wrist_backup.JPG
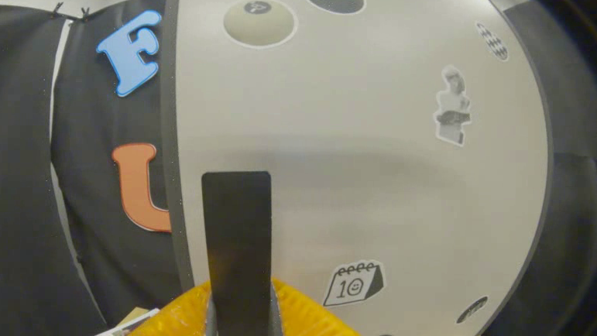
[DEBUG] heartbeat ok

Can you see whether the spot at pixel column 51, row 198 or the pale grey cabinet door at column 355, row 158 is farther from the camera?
the spot at pixel column 51, row 198

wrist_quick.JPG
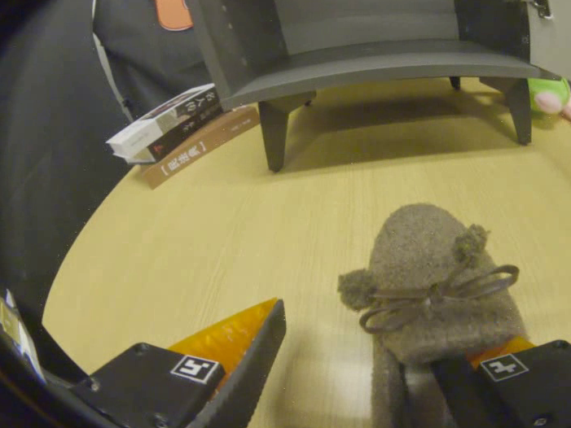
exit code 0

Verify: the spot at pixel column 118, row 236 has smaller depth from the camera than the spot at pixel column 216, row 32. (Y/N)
N

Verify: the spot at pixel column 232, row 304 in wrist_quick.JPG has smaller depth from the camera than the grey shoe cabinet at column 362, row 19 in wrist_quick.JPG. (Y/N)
Y

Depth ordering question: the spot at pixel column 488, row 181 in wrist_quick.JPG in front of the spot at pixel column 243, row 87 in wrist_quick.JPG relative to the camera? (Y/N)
Y

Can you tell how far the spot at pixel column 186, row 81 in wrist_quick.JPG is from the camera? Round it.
71 cm

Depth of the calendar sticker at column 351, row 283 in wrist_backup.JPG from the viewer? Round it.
16 cm

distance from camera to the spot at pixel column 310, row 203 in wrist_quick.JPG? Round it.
29 cm

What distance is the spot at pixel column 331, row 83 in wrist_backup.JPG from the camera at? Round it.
15 cm

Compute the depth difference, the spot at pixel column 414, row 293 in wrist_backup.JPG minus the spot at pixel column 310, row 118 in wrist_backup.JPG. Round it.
2 cm

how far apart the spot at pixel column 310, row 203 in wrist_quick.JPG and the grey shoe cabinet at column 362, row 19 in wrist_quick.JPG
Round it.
42 cm

